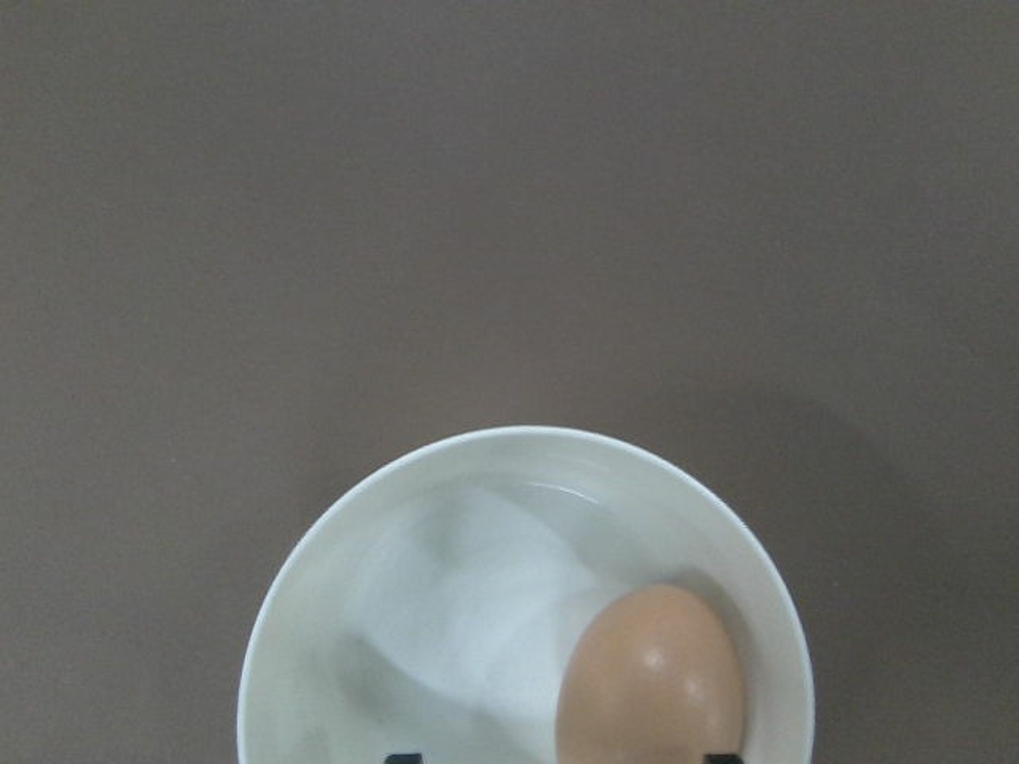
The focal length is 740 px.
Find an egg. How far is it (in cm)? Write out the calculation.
Pixel: (653, 672)
Edges: (566, 674), (744, 674)
Apparent span = 744 − 566 = 178 px
Actual span ≈ 4.0 cm
Depth = focal length × actual span ÷ apparent span = 740 × 4.0 ÷ 178 = 16.6 cm
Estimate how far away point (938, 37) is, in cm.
20.7
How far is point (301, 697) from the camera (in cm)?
17.0
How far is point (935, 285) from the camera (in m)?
0.204
